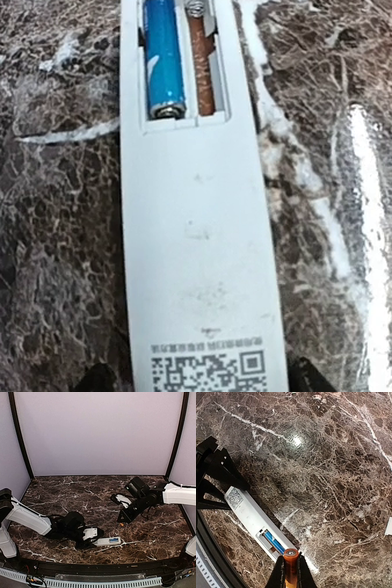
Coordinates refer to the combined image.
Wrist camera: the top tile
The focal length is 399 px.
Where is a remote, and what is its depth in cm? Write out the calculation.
Position in the image: (202, 238)
Edges: (122, 219), (266, 205)
Span in pixels = √((266 - 122)² + (219 - 205)²) = 145 px
Physical span ≈ 3.5 cm
Distance = focal length · physical span / span in pixels = 399 · 3.5 / 145 = 9.6 cm
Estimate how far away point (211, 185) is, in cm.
9.5
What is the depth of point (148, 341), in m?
0.084
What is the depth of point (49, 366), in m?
0.104
